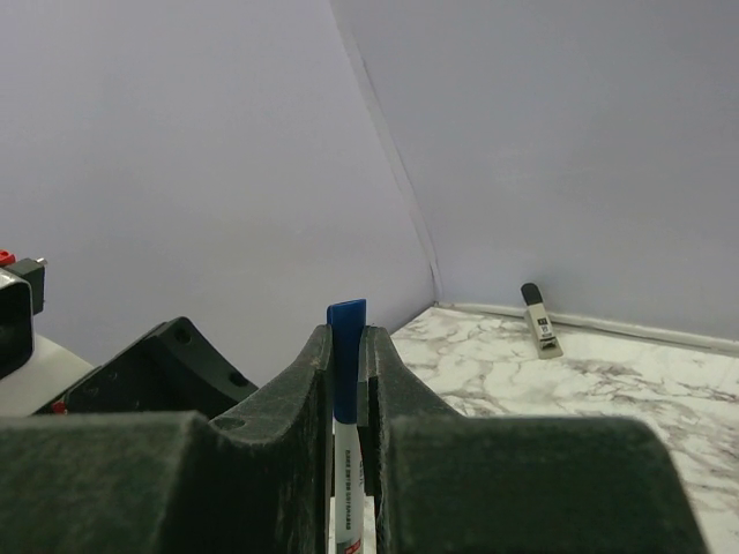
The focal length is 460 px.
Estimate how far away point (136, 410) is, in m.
0.19
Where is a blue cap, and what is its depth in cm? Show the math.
Pixel: (348, 316)
Edges: (346, 302), (346, 423)
Span in pixels = 423 - 302 = 121 px
Physical span ≈ 4.1 cm
Depth = focal length × physical span / span in pixels = 460 × 4.1 / 121 = 15.6 cm
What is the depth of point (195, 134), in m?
0.67
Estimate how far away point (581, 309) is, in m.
0.72
